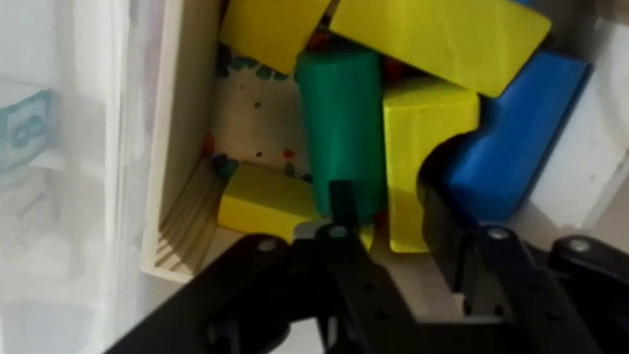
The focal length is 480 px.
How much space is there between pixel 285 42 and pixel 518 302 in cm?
11.1

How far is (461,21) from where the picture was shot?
144mm

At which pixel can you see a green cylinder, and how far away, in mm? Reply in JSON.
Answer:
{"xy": [340, 119], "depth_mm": 160}

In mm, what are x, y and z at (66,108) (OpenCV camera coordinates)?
(-105, -29, 199)

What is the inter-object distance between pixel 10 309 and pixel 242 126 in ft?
0.516

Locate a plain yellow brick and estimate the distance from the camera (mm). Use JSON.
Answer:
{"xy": [441, 15], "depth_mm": 144}

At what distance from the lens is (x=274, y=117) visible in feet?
0.629

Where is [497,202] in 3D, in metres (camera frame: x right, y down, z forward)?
(0.064, 0.009, 0.171)

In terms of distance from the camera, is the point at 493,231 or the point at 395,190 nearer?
the point at 493,231

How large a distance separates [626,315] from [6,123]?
0.209 m

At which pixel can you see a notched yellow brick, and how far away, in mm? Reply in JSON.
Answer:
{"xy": [399, 125], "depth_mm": 158}

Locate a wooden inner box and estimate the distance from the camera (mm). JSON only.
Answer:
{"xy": [176, 107], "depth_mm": 130}

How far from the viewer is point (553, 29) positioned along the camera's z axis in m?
0.172

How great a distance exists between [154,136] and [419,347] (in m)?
0.087

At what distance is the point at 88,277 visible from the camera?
24.1 cm

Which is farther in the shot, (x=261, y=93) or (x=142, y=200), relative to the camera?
(x=261, y=93)

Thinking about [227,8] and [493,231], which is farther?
[227,8]

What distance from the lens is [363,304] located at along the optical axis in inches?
3.64

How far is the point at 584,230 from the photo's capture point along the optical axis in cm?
14.6

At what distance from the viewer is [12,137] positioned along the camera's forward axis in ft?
0.611

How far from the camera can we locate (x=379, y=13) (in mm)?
146
